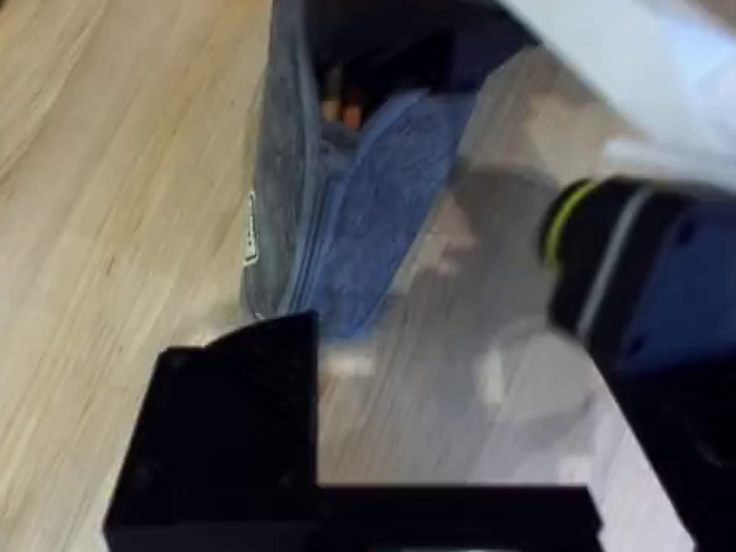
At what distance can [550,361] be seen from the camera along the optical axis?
1.094 ft

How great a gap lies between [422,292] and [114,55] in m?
0.24

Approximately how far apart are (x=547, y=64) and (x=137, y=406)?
0.31 metres

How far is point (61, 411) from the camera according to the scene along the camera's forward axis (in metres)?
0.32

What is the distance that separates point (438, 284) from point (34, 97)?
0.28m

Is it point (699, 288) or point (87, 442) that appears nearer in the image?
point (699, 288)

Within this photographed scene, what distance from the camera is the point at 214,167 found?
1.134 ft

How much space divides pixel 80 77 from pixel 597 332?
13.91 inches

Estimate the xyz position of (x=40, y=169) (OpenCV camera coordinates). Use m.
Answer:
(-0.201, -0.066, 0.344)

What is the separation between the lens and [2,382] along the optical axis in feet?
1.06

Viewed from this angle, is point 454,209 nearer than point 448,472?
No

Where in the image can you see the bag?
[348, 196]

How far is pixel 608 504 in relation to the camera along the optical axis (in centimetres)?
32.3

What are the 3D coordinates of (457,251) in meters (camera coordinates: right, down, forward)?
(0.051, -0.014, 0.341)

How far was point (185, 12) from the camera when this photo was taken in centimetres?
36.0

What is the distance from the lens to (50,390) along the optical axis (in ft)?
1.06

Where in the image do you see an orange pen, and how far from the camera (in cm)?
(348, 113), 27.3 cm

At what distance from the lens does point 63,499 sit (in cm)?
31.6

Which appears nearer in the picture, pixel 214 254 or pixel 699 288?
pixel 699 288
